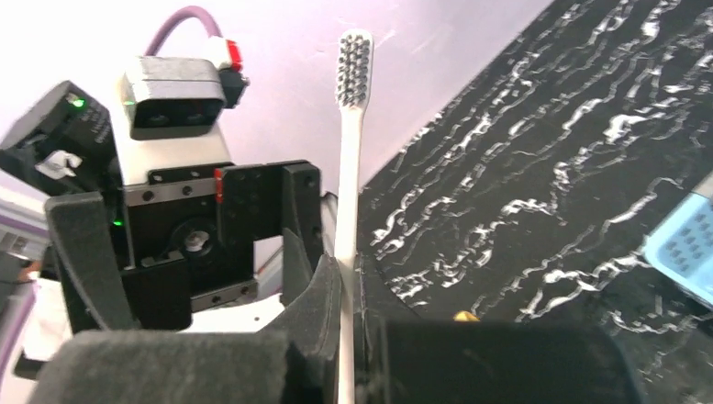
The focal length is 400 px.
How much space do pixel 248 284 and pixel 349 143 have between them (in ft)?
0.538

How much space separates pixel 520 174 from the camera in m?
0.523

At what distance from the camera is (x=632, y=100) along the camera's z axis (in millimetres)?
464

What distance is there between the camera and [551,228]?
1.513ft

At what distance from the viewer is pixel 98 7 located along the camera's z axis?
0.506 metres

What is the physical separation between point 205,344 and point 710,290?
446 millimetres

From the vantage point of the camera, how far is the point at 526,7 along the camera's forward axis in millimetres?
668

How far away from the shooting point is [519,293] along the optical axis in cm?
45.1

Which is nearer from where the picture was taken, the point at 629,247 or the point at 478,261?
the point at 629,247

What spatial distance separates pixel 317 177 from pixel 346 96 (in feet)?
0.401

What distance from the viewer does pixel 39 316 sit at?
0.366 metres

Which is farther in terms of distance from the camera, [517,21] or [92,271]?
[517,21]

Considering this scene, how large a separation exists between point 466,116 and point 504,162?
12.5 cm

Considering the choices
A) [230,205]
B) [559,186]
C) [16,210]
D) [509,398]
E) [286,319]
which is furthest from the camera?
[16,210]

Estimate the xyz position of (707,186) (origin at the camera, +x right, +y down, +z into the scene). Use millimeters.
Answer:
(271, -12, 305)

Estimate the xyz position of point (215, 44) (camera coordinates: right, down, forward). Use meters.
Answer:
(-0.073, -0.082, 0.207)

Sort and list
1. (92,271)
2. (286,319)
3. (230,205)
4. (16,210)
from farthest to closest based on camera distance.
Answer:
(16,210), (230,205), (92,271), (286,319)

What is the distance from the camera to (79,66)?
53.7 cm

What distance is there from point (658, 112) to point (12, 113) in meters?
0.818

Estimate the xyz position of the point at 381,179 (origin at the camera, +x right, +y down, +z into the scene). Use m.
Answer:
(0.044, -0.040, 0.714)

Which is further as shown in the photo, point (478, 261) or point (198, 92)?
point (478, 261)

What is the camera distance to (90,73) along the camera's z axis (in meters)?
0.547

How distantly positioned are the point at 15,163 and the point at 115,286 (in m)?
0.120
